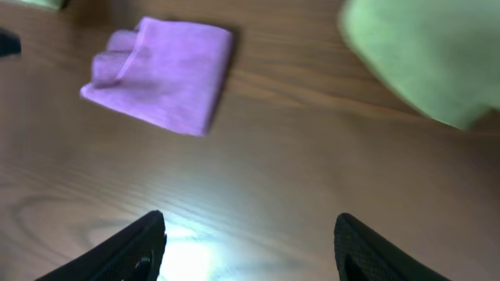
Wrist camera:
1. does the green cloth @ (424, 41) fall within 24 centimeters of gripper tips
no
2. Give the along-axis distance from the fingertip plane to the purple cloth @ (158, 70).
24.5 centimeters
3. To get the tool pointing straight at the purple cloth @ (158, 70), which way do I go and by how much?
11.1 centimeters left and 1.9 centimeters up
